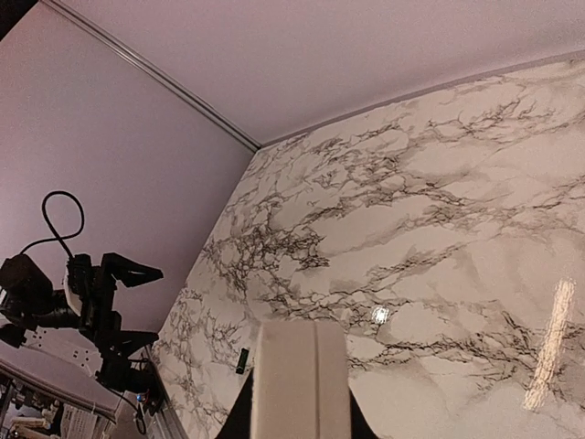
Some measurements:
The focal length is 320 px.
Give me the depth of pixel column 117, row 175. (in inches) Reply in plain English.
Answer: The camera is separated from pixel column 117, row 175 by 32.7 in.
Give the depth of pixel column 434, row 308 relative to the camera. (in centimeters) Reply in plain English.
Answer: From the lens, pixel column 434, row 308 is about 28.1 cm away.
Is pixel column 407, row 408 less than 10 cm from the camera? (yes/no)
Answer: no
